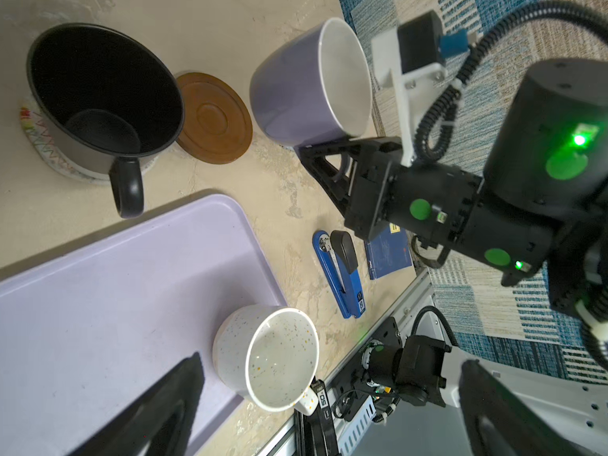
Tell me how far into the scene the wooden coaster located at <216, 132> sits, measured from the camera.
33.8 cm
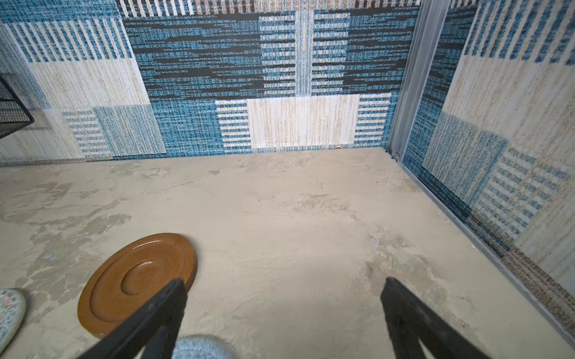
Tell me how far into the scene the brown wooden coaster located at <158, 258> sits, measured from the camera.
24.1 cm
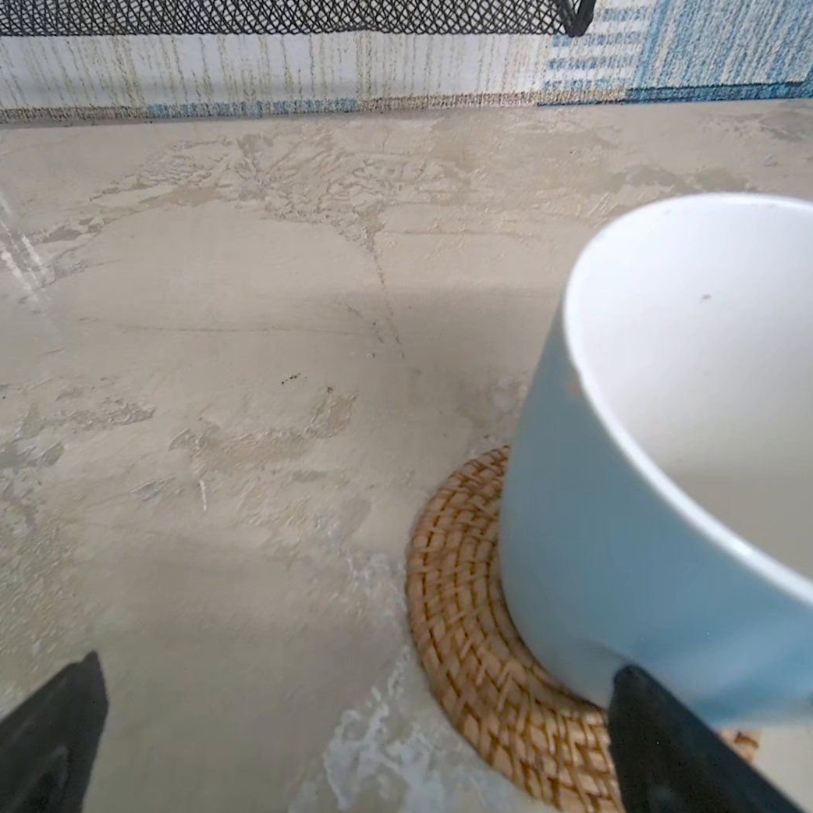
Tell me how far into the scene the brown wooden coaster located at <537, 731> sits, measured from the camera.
14.1 cm
